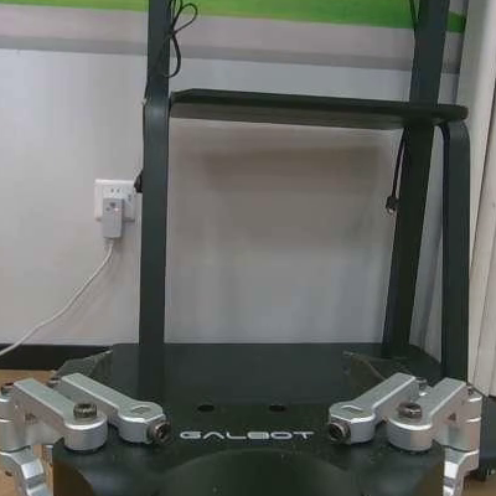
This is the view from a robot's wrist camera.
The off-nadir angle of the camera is 79°.
